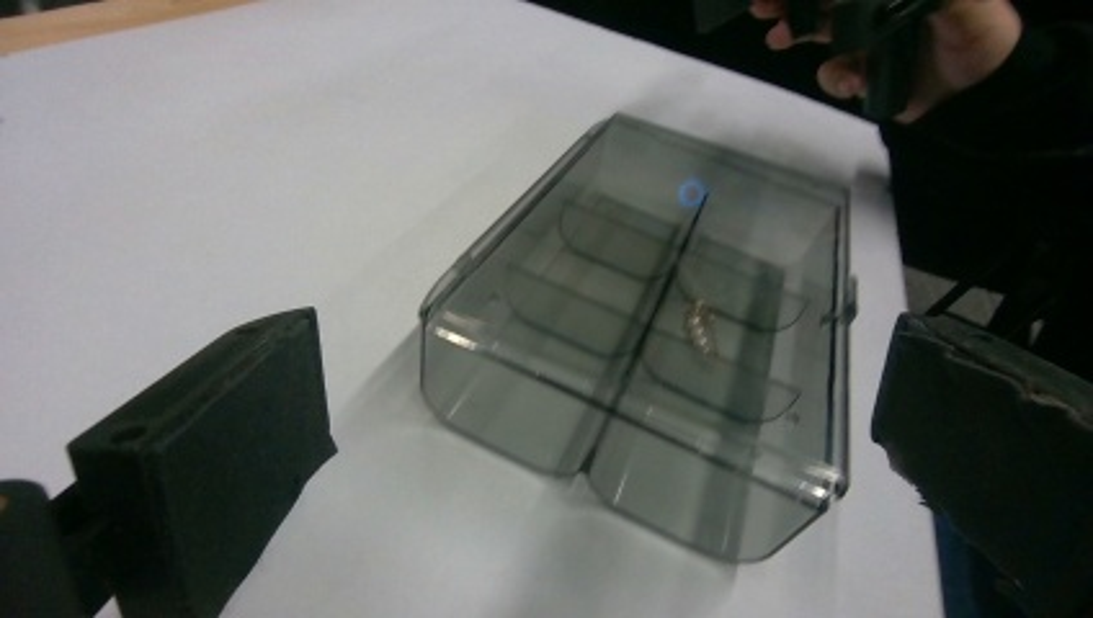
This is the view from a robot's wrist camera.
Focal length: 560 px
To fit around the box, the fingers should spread 130 mm.
